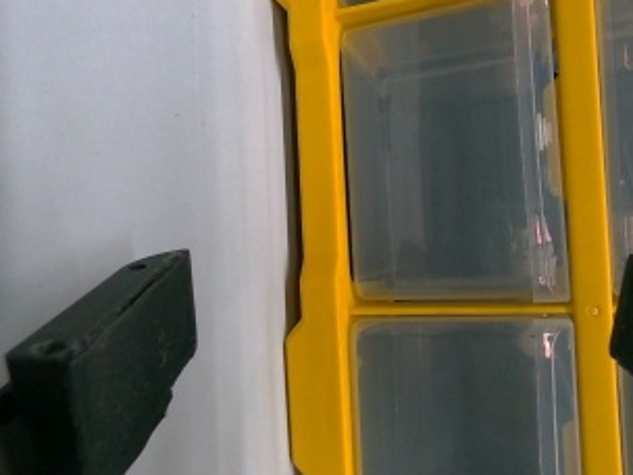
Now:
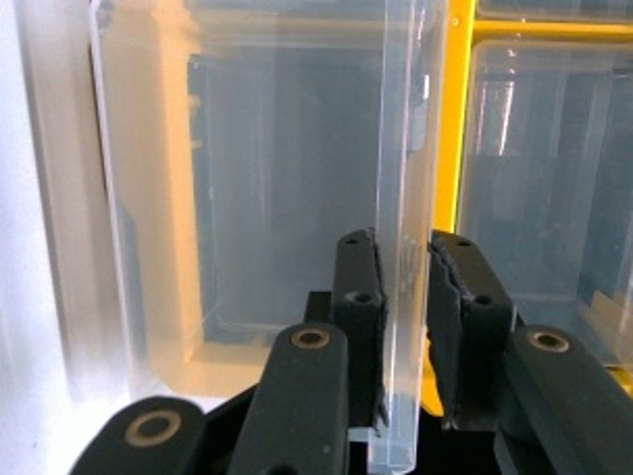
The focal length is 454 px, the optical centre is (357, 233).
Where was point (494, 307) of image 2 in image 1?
on the gripper
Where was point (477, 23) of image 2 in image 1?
[616, 308]
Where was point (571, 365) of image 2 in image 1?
on the gripper
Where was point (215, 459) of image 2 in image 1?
on the gripper
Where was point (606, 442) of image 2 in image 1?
on the gripper
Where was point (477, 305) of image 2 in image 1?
on the gripper
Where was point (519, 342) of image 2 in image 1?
on the gripper
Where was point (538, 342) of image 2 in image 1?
on the gripper
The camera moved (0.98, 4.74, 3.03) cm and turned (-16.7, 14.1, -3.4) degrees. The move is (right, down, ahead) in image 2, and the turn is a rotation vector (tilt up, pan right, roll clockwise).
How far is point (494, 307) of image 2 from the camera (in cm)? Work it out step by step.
Same point in image 1: it moves with the camera, so can't triangulate
Depth ≈ 7.2 cm
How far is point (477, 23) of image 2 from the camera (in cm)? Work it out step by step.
Same point in image 1: (616, 308)
Lens distortion: small
With the camera's turn undone = (616, 308) rotated by (16.7, -14.1, 3.4) degrees = (481, 184)
Parallax in y = 184 − 23 = 161 px
Pixels from centre = 184 − 233 = -49 px
Depth = (focal length × move down − pixels from centre × move ahead) / parallax = (454 × 4.74 − (-49) × 3.03) / 161 = (2151.96 − (-148.47)) / 161 = 2300.43 / 161 = 14.3 cm
